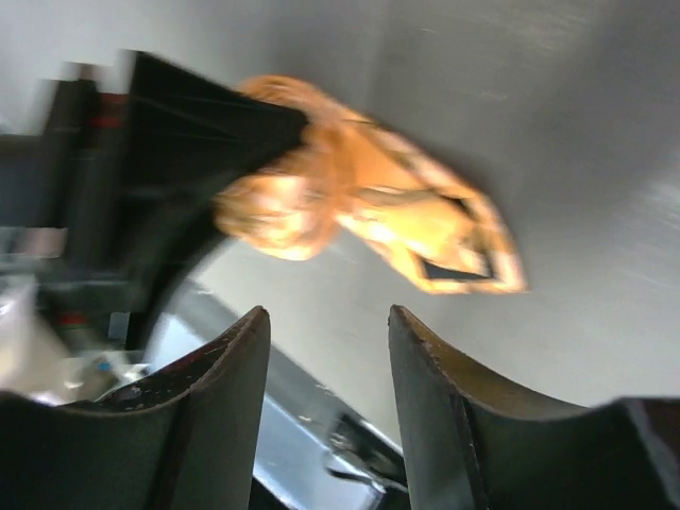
If the hand keeps moving straight where it points, how far until the fingertips are level with the fabric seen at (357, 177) in cm? Roughly is fine.
Answer:
approx. 7 centimetres
does the tool need to go right to center on the fabric
(yes/no)
Answer:
yes
